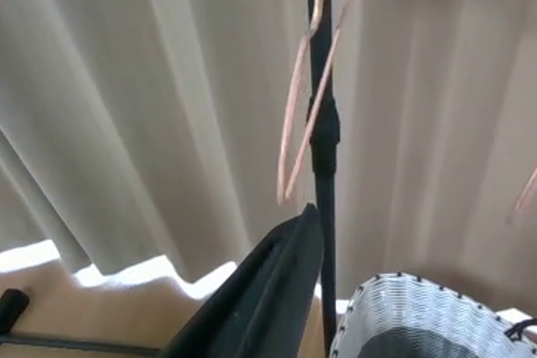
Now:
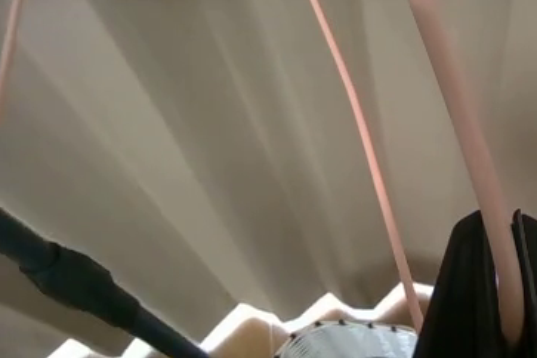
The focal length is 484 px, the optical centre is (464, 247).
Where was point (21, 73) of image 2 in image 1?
[281, 22]
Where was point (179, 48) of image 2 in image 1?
[385, 36]
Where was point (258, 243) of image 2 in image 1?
[351, 218]
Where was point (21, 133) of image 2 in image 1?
[251, 64]
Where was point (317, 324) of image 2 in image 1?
[398, 275]
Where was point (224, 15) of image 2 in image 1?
[423, 23]
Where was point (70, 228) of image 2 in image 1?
[230, 152]
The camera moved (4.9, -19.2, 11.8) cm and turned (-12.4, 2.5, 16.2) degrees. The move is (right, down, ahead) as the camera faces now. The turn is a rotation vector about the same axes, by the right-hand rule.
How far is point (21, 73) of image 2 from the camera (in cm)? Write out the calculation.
Same point in image 1: (281, 22)
Lens distortion: small
With the camera's turn undone = (281, 22) rotated by (12.4, -2.5, -16.2) degrees = (151, -51)
Shift in x = 151 − 21 = 130 px
Pixels from centre = 151 − 464 = -313 px
Depth = (focal length × move right − pixels from centre × move ahead) / shift = (484 × 4.9 − (-313) × 11.8) / 130 = (2371.6 − (-3693.4)) / 130 = 6065 / 130 = 46.7 cm
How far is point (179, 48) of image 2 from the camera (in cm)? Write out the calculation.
Same point in image 1: (385, 36)
Lens distortion: small
With the camera's turn undone = (385, 36) rotated by (12.4, -2.5, -16.2) degrees = (272, -66)
Shift in y = -66 − 48 = -114 px
Pixels from centre = -66 − 247 = -313 px
Depth = (focal length × move down − pixels from centre × move ahead) / shift = (484 × (-19.2) − (-313) × 11.8) / (-114) = (-9292.8 − (-3693.4)) / (-114) = -5599.4 / (-114) = 49.1 cm
